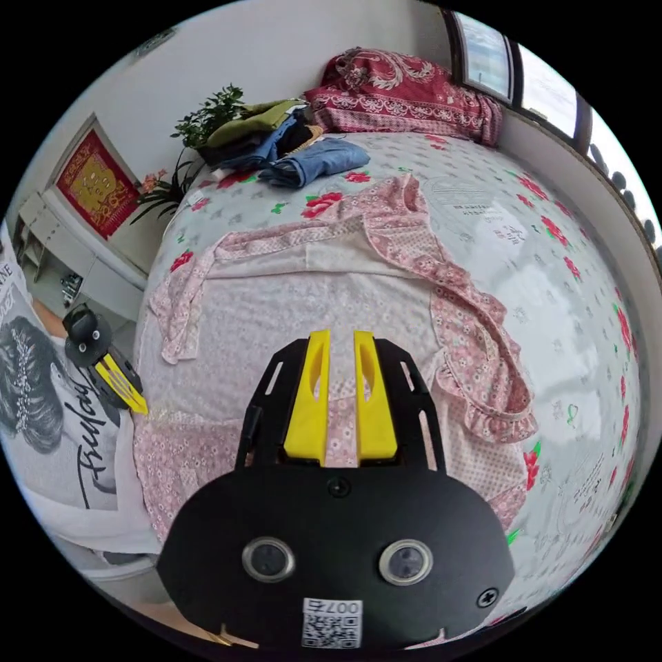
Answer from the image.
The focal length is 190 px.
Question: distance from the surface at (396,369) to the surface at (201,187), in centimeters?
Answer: 93.5 centimeters.

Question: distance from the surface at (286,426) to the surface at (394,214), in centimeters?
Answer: 35.0 centimeters.

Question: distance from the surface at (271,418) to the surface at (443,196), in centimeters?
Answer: 53.2 centimeters.

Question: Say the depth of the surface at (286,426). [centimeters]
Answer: 6.6 centimeters.

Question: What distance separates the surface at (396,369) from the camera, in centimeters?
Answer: 8.7 centimeters.

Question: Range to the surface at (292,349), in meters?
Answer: 0.100 meters.

